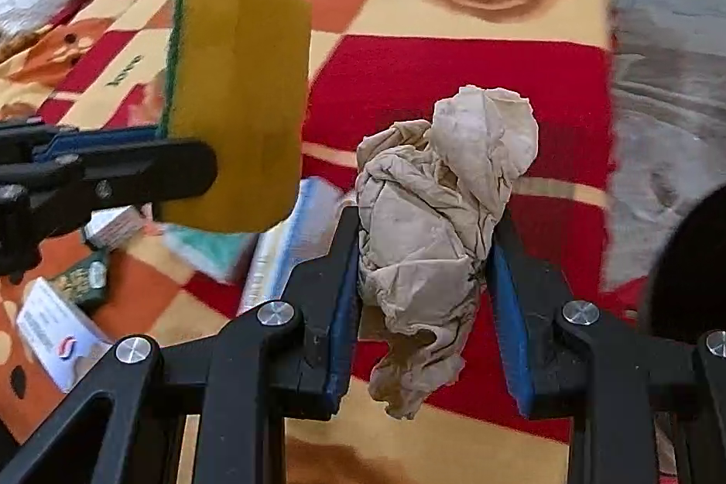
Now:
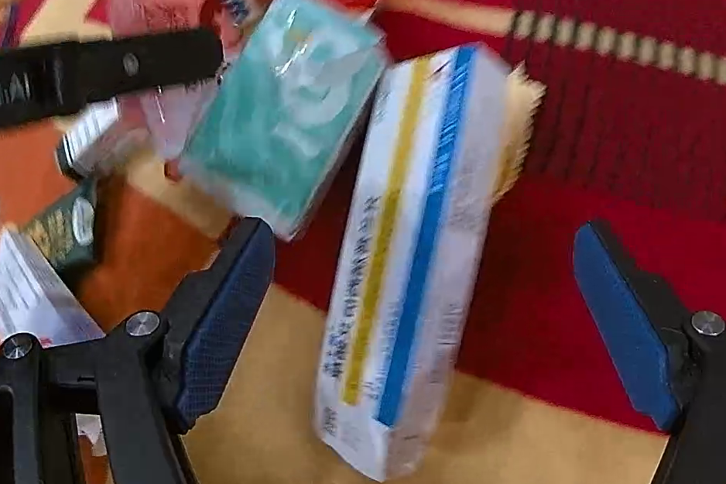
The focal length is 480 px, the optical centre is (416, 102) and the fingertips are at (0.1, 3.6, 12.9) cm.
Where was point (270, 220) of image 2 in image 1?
[218, 276]
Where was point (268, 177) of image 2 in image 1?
[215, 251]
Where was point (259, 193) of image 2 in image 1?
[210, 259]
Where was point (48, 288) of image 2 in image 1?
[80, 317]
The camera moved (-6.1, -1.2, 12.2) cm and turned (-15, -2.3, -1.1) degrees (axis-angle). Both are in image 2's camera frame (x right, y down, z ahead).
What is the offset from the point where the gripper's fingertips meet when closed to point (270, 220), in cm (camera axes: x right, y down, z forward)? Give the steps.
Match in image 1: (218, 276)
Lens distortion: too large to triangulate
Depth by eye ≈ 15.5 cm
Right of the camera ≈ -5.0 cm
Down from the camera ≈ 4.0 cm
From the fingertips = (right, down, depth) - fingertips = (-5.0, 4.0, 15.5) - (0.1, 3.6, 12.9) = (-5.1, 0.4, 2.6) cm
Between the fingers? no
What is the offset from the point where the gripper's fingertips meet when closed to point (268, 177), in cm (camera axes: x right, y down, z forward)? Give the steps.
Match in image 1: (215, 251)
Lens distortion: too large to triangulate
Depth by eye ≈ 15.6 cm
Right of the camera ≈ -5.0 cm
Down from the camera ≈ 2.5 cm
From the fingertips = (right, down, depth) - fingertips = (-5.0, 2.5, 15.6) - (0.1, 3.6, 12.9) = (-5.1, -1.1, 2.7) cm
Between the fingers? no
